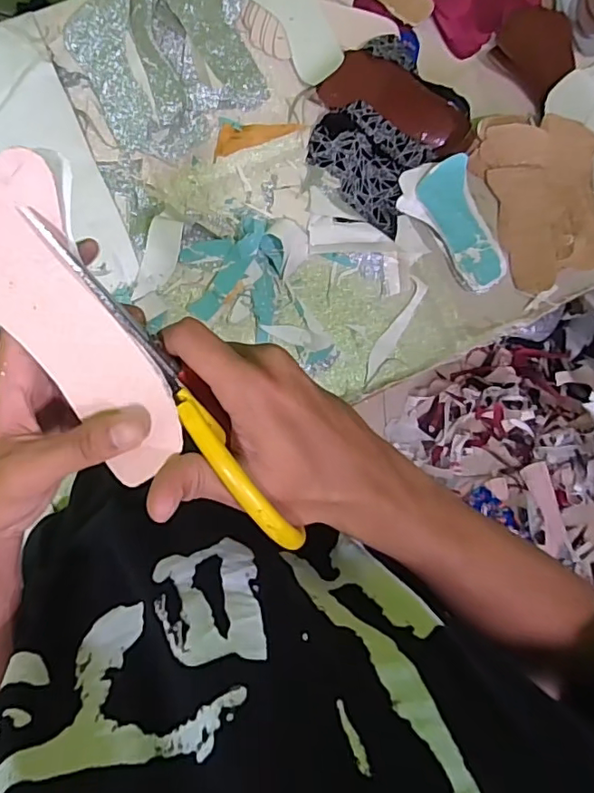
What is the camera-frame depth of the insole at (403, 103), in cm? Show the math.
Opposite edges: (322, 81), (472, 143)
Real span parallel to the image plane ~ 20.5 cm
Apparent span = sqrt((472 - 322)**2 + (143 - 81)**2) = 162 px
Focal length ~ 540 px
Distance = focal length * real span / apparent span = 540 * 20.5 / 162 = 68.3 cm
